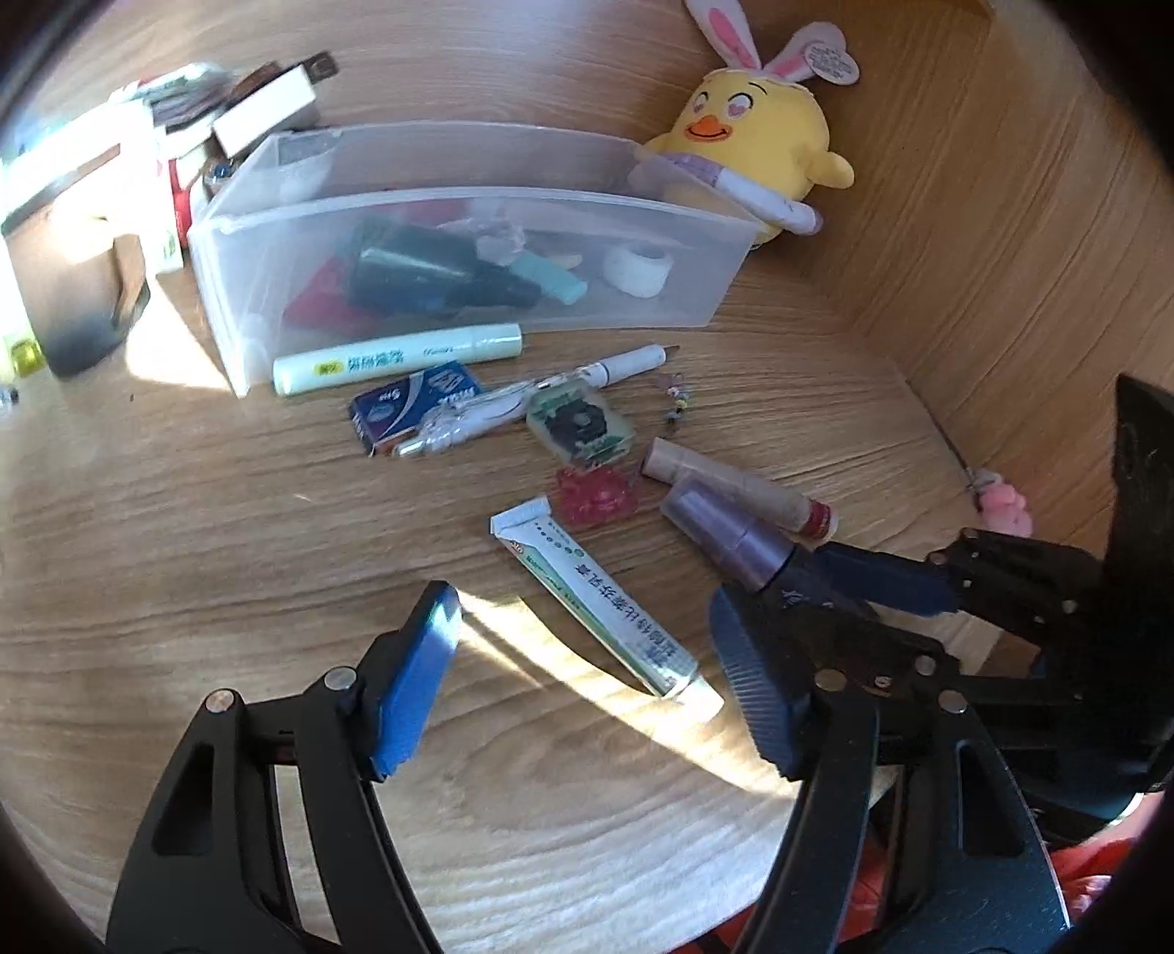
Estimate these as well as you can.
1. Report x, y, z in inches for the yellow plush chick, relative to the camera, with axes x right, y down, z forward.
(5.0, -10.4, 10.1)
